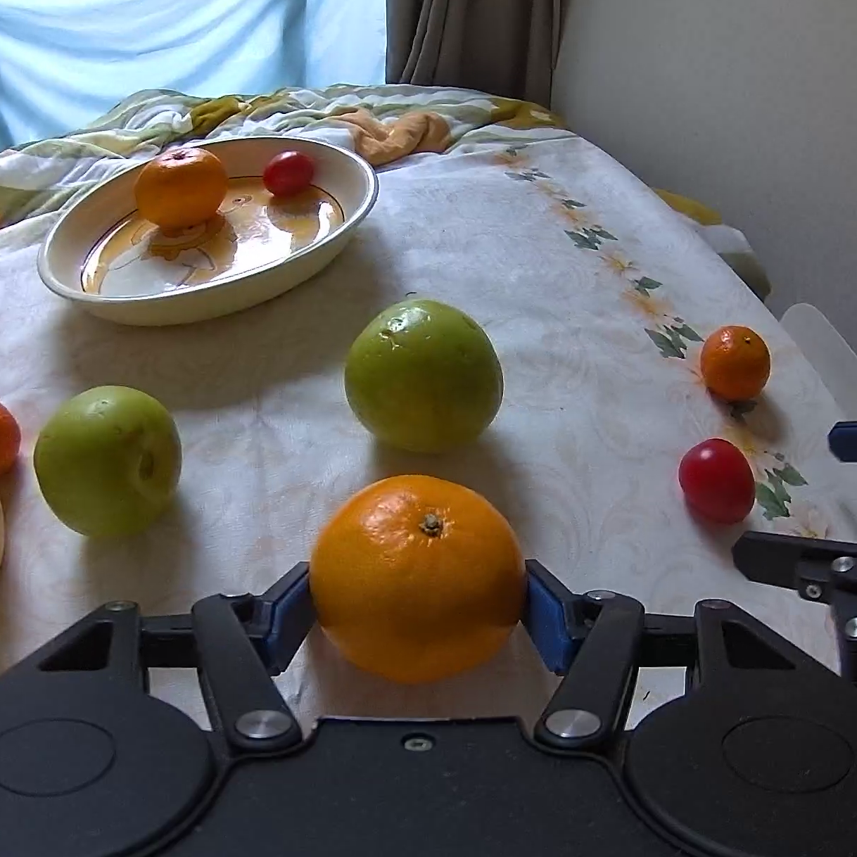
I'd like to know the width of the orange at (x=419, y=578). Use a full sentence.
The true width of the orange at (x=419, y=578) is 5.2 centimeters.
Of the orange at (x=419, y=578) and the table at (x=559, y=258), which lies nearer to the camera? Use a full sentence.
Of the orange at (x=419, y=578) and the table at (x=559, y=258), the camera is closer to the orange.
